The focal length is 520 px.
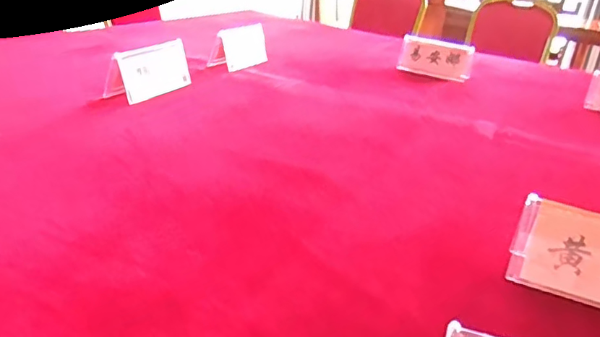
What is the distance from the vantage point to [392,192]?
829 millimetres

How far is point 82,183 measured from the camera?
29.19 inches

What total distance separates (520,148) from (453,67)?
27.10 inches

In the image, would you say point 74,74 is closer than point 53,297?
No

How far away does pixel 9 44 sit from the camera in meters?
1.380

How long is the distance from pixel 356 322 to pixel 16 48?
126.3 cm

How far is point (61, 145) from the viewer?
87.1 centimetres

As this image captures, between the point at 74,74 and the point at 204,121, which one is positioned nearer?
the point at 204,121

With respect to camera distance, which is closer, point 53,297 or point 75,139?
point 53,297

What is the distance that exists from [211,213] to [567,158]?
73.2 centimetres

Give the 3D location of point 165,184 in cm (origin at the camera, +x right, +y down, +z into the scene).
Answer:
(-19.5, 2.3, 74.6)

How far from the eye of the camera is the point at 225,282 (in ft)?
1.840

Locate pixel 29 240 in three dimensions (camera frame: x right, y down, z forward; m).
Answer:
(-0.308, 0.082, 0.589)

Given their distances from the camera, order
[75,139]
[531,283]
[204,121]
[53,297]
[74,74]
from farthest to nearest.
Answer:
[74,74] > [204,121] > [75,139] > [531,283] > [53,297]

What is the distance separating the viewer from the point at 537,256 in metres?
0.605

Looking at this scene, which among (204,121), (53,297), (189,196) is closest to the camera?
(53,297)

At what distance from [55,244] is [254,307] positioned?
0.243 m

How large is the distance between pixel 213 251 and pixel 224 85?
2.326ft

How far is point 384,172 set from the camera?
0.906 metres

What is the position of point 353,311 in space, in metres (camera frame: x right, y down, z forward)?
(0.055, 0.148, 0.535)

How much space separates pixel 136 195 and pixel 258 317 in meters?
0.289

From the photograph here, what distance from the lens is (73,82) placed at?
3.775ft

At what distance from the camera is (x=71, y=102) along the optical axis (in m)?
1.059
